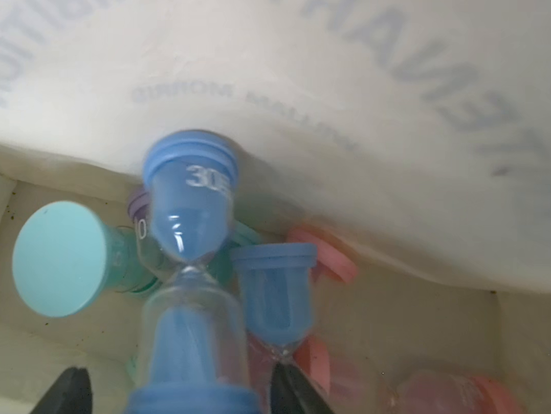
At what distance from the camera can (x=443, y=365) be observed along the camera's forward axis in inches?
9.19

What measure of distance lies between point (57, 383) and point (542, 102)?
11.6 centimetres

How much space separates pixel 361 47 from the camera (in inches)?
3.08

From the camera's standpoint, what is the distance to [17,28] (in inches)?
2.69

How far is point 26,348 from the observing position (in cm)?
17.9

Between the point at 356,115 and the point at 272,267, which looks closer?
the point at 356,115

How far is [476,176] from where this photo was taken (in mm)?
108

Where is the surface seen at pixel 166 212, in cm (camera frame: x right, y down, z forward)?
(-3.8, 0.2, 11.4)

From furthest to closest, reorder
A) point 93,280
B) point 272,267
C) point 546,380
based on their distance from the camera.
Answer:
point 546,380 > point 272,267 > point 93,280

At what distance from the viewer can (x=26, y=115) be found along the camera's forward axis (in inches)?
3.82

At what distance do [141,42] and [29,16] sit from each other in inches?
1.06

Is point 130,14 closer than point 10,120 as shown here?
Yes

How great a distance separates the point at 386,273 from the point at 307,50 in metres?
0.180

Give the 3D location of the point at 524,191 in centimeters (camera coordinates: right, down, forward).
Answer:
(6.0, -0.4, 10.7)

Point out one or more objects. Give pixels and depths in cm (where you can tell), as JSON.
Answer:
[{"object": "blurred blue hourglass", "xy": [190, 286]}, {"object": "teal hourglass", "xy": [66, 271], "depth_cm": 11.9}]

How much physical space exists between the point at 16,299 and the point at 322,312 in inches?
7.87

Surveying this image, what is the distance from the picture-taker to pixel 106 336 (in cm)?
20.5

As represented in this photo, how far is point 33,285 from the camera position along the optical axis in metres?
0.116
